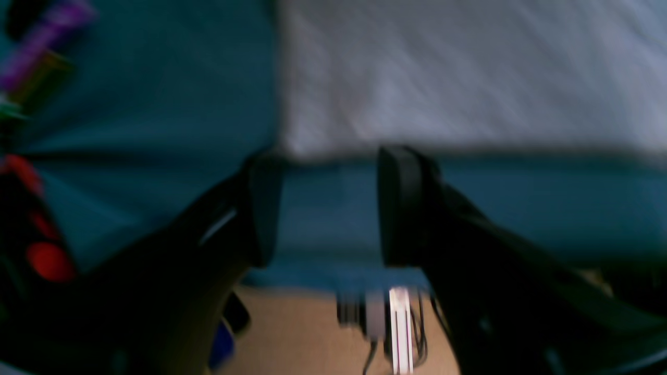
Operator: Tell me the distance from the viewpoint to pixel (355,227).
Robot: Pixel (355,227) sits about 15.7 cm away.
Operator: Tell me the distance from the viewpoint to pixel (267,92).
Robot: Pixel (267,92) sits about 15.9 cm away.
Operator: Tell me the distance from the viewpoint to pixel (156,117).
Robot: Pixel (156,117) sits about 15.7 cm away.
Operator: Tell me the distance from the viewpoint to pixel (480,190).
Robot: Pixel (480,190) sits about 15.8 cm away.
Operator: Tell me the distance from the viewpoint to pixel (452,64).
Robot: Pixel (452,64) sits about 15.9 cm away.
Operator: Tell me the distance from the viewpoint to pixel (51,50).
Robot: Pixel (51,50) sits about 15.2 cm away.
